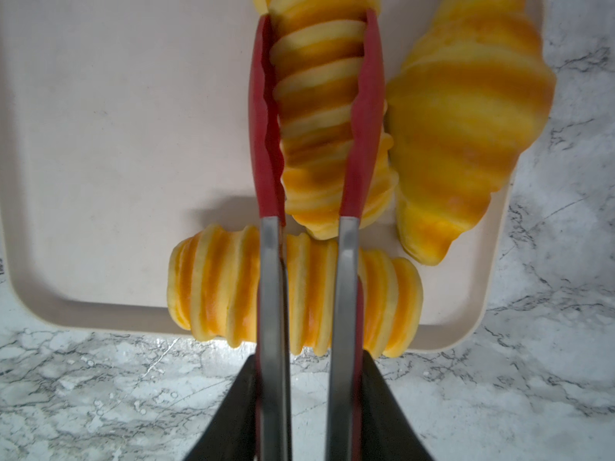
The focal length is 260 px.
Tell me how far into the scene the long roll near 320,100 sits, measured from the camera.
The depth is 112 millimeters.
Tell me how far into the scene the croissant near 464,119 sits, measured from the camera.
The depth is 115 millimeters.
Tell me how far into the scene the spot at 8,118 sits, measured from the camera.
The depth is 150 millimeters.
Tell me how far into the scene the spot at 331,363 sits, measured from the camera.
The depth is 85 millimeters.
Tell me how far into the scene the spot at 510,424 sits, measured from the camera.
The depth is 211 millimeters.
